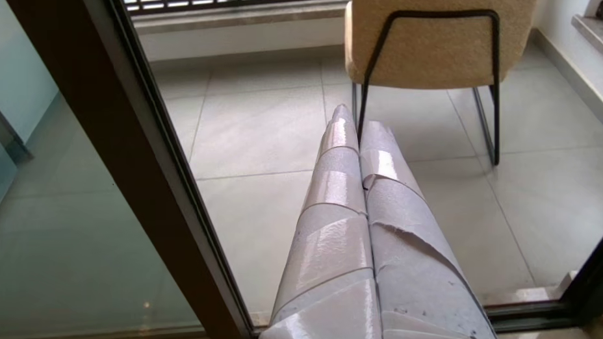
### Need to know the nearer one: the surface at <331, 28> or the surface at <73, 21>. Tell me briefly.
the surface at <73, 21>

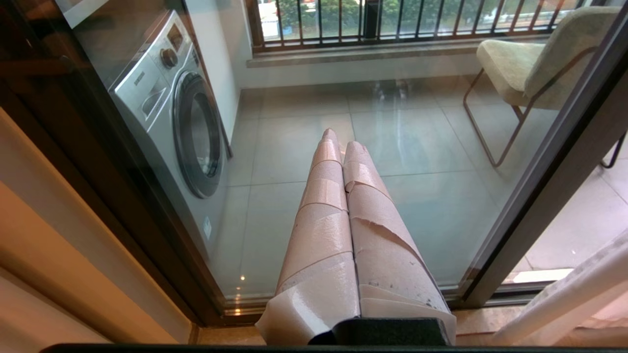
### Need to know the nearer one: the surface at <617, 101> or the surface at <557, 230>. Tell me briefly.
the surface at <617, 101>

